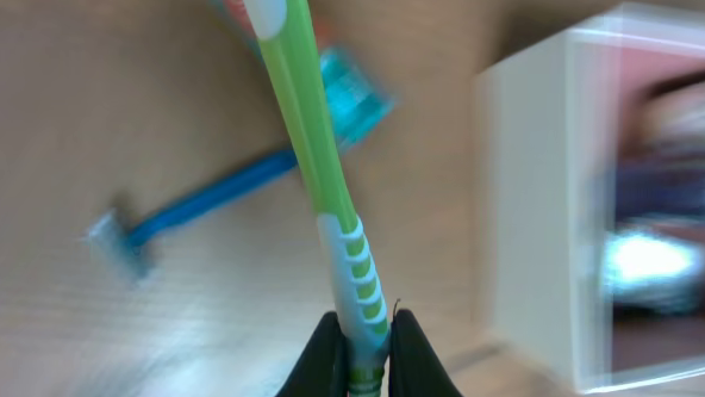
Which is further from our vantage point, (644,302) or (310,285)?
(644,302)

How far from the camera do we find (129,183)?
0.703ft

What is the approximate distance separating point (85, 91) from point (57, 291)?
108 mm

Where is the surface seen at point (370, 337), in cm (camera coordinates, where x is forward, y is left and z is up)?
(7.7, -0.4, -2.8)

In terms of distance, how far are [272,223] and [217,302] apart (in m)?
0.055

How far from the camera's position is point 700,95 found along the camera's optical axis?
26.3 cm

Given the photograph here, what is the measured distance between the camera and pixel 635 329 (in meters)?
0.267

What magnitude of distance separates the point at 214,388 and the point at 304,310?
0.221 ft

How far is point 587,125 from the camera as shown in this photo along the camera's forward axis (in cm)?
18.8

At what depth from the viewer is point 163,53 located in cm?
21.7

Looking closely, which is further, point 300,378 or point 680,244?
point 680,244

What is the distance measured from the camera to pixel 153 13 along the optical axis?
21.5 centimetres

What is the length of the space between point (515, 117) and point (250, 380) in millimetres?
232

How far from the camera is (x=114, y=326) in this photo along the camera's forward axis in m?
0.214

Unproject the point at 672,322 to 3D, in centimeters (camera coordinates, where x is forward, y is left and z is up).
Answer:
(28.2, -23.8, -9.2)

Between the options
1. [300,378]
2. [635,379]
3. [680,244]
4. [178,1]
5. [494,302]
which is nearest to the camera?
[300,378]

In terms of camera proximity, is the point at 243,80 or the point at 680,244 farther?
the point at 680,244

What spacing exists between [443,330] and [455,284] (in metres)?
0.033

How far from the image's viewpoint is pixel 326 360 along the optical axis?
0.233 feet

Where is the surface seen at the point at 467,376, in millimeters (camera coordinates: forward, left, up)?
(274, -82, -126)

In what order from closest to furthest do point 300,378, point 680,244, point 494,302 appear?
point 300,378, point 494,302, point 680,244

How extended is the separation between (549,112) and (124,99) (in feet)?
0.776

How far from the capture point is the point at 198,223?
224 mm
